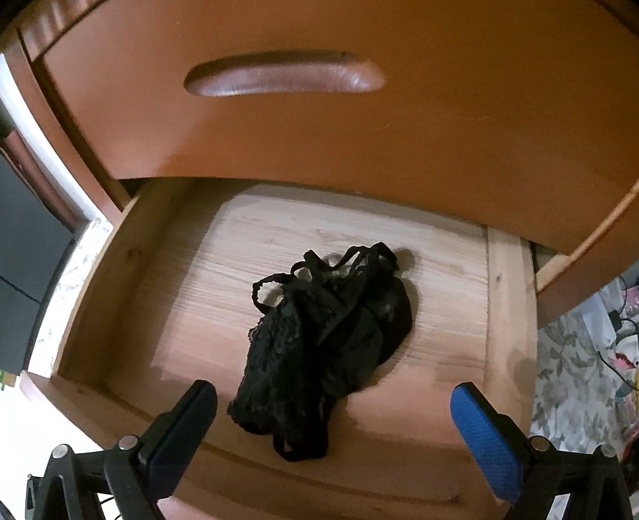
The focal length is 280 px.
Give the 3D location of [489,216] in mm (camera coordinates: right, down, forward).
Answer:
(98, -29, 142)

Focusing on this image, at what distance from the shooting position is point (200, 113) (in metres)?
0.136

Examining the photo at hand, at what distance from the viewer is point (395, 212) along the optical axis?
0.284m

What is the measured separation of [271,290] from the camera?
24.5cm

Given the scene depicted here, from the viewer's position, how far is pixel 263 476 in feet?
0.476

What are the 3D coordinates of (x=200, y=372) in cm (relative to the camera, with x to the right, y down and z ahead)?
(-10.2, 9.2, 20.9)

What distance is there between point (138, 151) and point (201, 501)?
9.08 inches

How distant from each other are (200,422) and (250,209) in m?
0.242

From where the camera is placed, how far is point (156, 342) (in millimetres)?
224

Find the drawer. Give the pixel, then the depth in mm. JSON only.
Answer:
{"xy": [501, 297], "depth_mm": 200}

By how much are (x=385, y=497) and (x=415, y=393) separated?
0.282ft

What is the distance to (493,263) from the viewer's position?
23.2cm

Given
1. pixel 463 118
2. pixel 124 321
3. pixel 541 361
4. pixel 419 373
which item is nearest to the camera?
pixel 463 118

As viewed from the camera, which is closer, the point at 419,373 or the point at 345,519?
the point at 345,519

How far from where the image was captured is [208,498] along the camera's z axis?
0.098m

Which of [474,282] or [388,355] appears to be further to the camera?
[474,282]

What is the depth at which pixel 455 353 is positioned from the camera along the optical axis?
20.6cm

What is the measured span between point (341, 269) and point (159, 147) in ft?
0.593
